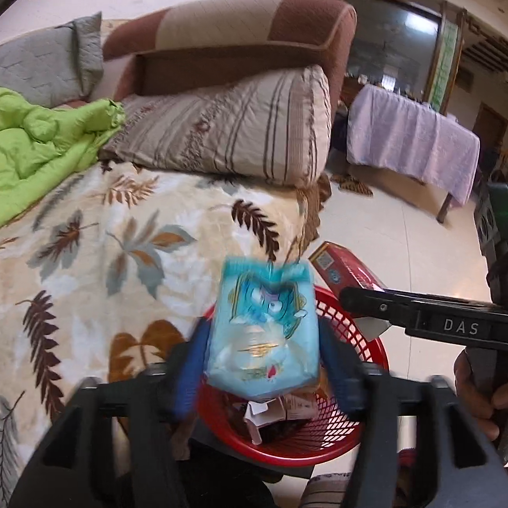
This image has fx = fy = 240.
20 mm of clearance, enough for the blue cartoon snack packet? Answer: No
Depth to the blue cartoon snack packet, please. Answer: 101 mm
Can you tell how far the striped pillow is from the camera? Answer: 455 mm
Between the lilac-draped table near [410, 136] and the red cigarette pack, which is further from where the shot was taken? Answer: The lilac-draped table
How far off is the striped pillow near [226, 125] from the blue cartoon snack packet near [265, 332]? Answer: 485 mm
